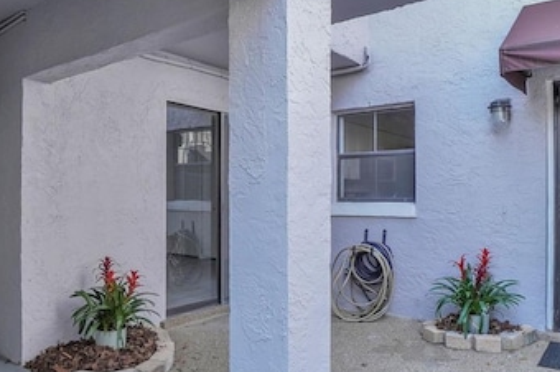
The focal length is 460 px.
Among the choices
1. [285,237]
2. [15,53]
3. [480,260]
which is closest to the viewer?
[285,237]

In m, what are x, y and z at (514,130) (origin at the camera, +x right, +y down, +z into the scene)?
(2.17, -0.51, 4.30)

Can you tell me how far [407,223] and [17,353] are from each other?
12.2 ft

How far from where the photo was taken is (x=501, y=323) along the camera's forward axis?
419 cm

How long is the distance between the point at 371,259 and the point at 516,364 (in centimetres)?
185

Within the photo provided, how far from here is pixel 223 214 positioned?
512cm

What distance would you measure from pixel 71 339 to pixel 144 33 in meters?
2.54

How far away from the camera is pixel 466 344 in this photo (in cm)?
388

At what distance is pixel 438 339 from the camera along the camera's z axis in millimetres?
4037

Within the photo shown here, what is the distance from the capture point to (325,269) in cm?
211

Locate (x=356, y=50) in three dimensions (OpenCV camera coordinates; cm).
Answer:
(80, -142, 490)

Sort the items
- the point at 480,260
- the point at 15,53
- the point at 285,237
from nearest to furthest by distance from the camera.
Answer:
the point at 285,237 → the point at 15,53 → the point at 480,260

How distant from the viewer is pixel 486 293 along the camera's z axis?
4.09m

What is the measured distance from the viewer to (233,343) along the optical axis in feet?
6.71

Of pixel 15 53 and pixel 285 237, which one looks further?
pixel 15 53

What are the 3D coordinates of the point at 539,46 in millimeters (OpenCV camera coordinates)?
(1947, -1041, 3496)

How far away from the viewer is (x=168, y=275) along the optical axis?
15.5ft

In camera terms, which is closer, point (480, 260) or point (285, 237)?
point (285, 237)

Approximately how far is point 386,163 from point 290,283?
11.5 ft

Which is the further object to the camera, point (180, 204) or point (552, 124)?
point (180, 204)

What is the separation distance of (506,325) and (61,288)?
12.6ft

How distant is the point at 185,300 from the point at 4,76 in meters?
2.66

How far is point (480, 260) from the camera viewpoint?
173 inches
